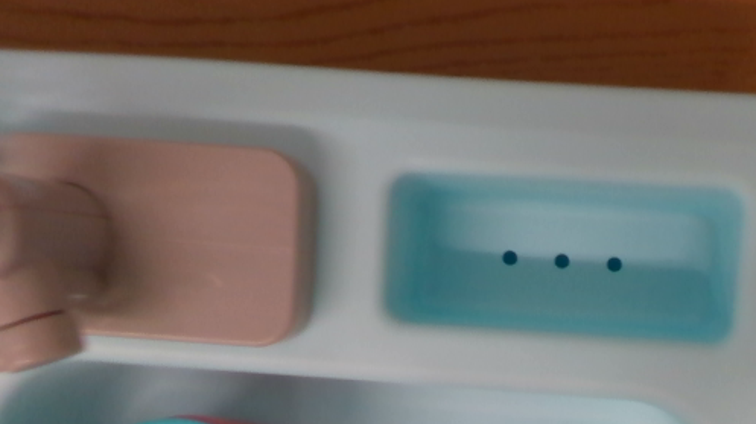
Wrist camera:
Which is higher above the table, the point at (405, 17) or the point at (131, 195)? point at (131, 195)
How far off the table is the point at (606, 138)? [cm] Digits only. 9.8
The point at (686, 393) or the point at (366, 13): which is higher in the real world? point at (686, 393)
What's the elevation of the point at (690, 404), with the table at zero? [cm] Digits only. 9.8
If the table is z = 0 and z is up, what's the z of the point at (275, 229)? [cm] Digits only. 11.5
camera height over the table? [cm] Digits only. 34.4
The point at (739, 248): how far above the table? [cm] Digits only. 9.5
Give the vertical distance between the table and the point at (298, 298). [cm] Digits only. 11.1
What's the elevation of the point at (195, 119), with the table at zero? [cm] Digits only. 10.4
